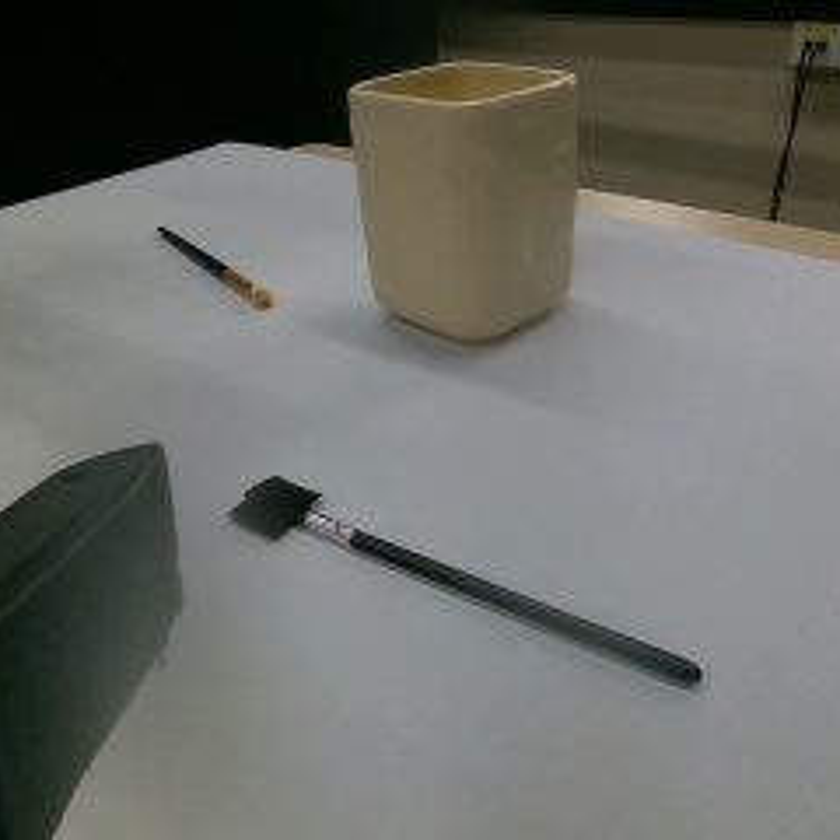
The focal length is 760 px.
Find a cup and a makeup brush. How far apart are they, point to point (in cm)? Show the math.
Cup: pixel (463, 124), depth ≈ 30.0 cm
Makeup brush: pixel (211, 264), depth ≈ 45.0 cm
Offset across the image ≈ 15.4 cm
Depth offset = 45.0 − 30.0 = 15.0 cm
Distance = √(offset across the image² + depth offset²) = √(15.4² + 15.0²) = 21.5 cm
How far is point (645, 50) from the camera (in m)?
1.50
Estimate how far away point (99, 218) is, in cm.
54.5
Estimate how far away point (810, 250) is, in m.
0.49
